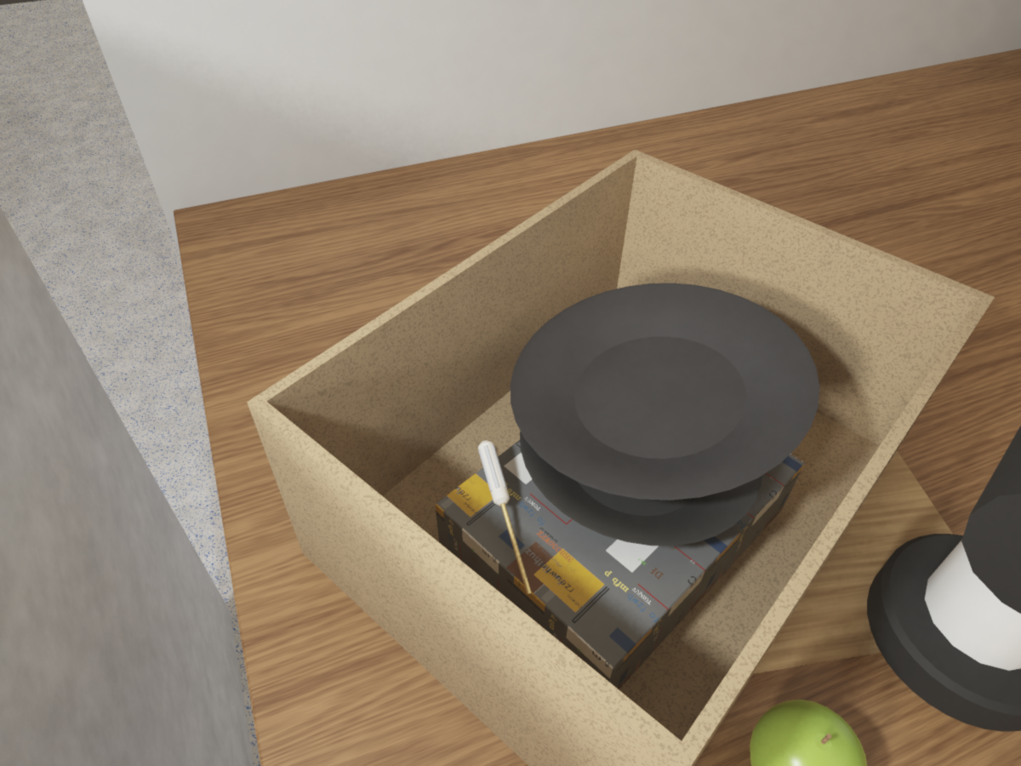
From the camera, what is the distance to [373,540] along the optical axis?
41.0cm

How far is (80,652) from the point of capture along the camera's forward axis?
0.680m

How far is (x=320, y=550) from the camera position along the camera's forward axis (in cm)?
50.8

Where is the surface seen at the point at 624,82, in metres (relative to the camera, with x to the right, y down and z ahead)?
(0.154, -0.404, 0.982)

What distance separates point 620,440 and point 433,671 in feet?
0.651

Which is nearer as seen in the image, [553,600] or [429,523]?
[553,600]

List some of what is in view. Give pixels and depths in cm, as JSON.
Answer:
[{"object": "screwdriver", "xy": [500, 495], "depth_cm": 48.4}]

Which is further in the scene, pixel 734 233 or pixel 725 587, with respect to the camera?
pixel 734 233

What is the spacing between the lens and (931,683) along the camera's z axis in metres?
0.465

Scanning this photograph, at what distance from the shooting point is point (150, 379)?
1.958 m

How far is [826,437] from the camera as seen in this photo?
24.91 inches

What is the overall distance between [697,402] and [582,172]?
508mm

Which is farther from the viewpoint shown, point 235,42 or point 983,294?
point 235,42

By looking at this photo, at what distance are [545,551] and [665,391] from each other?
0.478ft

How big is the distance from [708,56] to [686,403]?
27.12 inches

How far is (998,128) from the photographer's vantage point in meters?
1.034

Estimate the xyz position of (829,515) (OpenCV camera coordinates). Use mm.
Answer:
(253, 105, 577)

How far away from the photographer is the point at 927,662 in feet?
1.521
